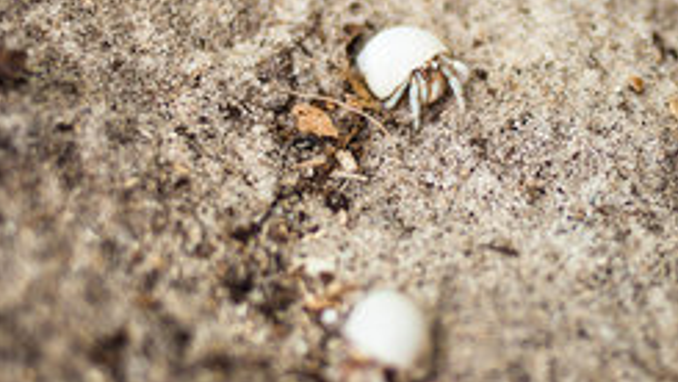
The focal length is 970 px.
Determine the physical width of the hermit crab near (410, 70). ~1.7 cm
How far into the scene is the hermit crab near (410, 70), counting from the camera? ~19.7 cm
